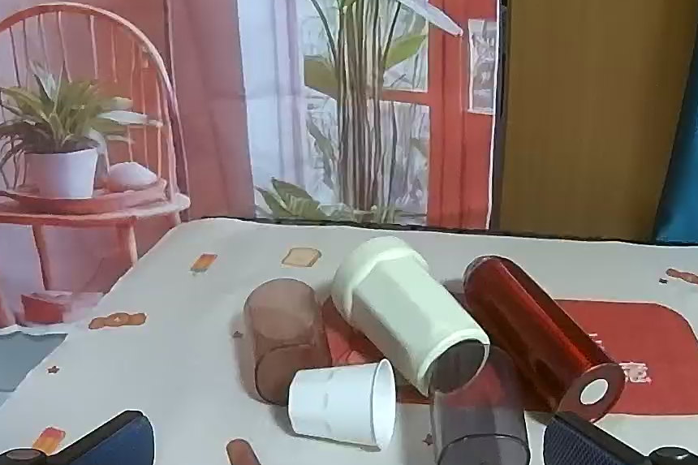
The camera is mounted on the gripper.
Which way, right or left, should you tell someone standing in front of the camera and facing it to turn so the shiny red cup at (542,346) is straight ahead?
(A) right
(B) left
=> B
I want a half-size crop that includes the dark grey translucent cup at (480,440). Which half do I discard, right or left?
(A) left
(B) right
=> A
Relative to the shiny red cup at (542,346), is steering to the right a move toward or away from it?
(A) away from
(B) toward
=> B
